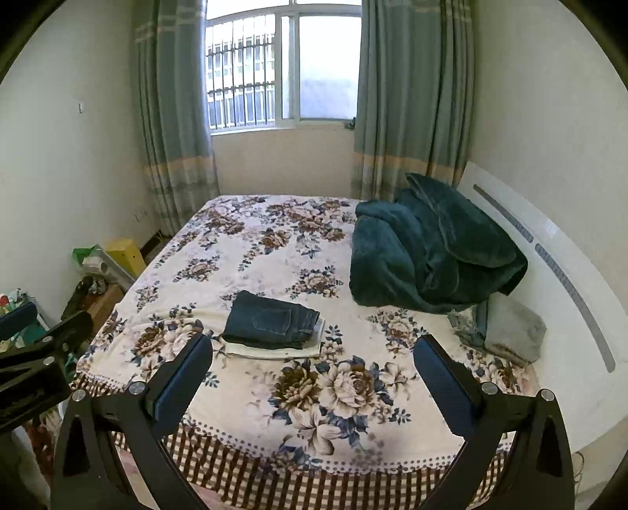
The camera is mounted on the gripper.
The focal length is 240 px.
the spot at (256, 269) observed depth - 1063 mm
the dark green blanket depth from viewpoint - 860 mm
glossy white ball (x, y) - no glossy white ball visible
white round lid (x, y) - no white round lid in this image
